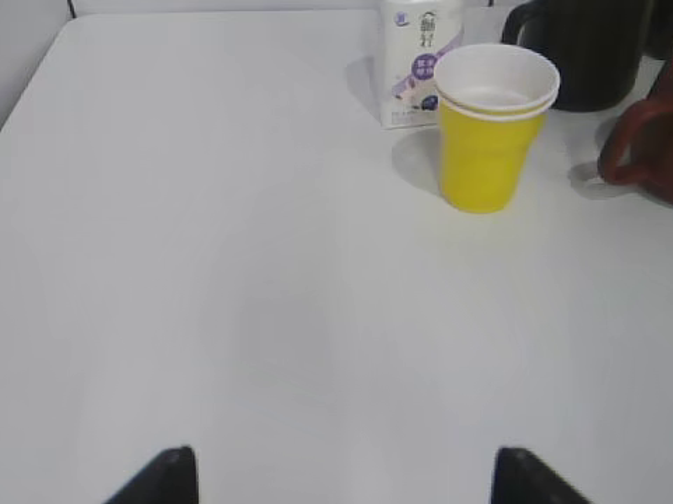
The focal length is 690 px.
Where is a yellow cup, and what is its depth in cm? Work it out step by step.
Pixel: (497, 90)
Edges: (497, 45), (497, 210)
Size in the image = 210 - 45 = 165 px
True size ≈ 9.9 cm
Depth = focal length · true size / size in the image = 690 · 9.9 / 165 = 41.4 cm
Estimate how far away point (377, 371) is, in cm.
35.9
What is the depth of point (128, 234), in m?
0.440
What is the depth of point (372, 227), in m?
0.437
